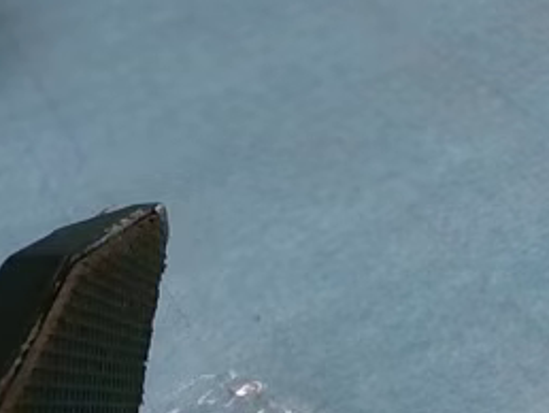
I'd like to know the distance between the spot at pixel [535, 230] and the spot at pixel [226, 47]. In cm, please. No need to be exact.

Roughly 9 centimeters.

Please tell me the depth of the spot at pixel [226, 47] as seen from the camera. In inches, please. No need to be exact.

Roughly 8 inches.

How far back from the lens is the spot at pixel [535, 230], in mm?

Roughly 161 millimeters.

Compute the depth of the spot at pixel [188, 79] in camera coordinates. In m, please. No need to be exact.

Roughly 0.21 meters.

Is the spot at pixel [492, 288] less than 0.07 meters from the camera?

No.

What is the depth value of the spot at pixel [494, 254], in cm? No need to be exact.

Roughly 16 centimeters.

